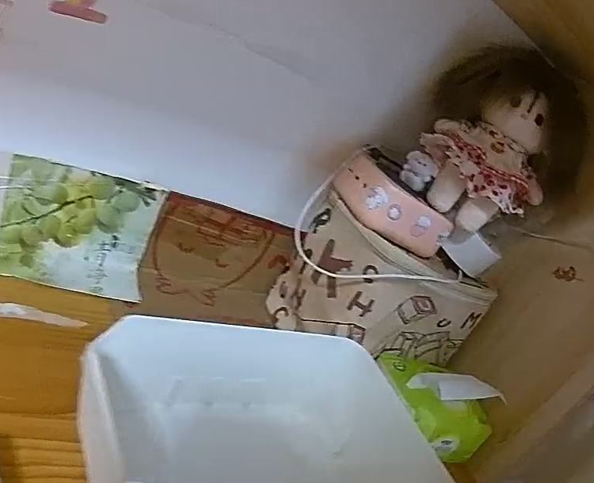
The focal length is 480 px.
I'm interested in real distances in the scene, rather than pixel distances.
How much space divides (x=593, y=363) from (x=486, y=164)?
0.734 ft

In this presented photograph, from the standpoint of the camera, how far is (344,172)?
481 mm

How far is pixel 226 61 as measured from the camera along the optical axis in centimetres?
41.1

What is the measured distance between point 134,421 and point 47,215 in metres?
0.222

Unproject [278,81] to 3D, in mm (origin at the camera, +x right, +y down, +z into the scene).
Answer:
(-18, -153, 438)

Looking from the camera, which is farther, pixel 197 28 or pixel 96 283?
pixel 96 283

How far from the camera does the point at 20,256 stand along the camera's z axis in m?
0.419

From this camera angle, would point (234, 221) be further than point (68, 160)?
Yes

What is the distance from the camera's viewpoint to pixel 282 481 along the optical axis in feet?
1.131

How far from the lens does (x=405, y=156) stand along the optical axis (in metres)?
0.512

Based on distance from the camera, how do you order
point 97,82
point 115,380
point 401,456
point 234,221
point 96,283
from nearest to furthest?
point 115,380, point 401,456, point 97,82, point 96,283, point 234,221

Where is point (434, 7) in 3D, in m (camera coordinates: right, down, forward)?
(0.134, -0.249, 0.442)

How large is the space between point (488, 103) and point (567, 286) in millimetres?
205

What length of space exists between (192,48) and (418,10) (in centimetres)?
22.1

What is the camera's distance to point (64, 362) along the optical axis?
344 millimetres

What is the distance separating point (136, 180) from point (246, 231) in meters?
0.136

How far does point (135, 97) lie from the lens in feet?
1.305

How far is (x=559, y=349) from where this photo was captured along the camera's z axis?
0.439m

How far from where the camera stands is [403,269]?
424mm

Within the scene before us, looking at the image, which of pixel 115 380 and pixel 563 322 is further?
pixel 563 322

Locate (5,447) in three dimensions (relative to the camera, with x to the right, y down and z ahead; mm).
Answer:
(-195, 122, 252)

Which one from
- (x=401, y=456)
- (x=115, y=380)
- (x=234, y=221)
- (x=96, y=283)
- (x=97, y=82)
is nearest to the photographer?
(x=115, y=380)

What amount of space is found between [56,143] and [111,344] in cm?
20.5
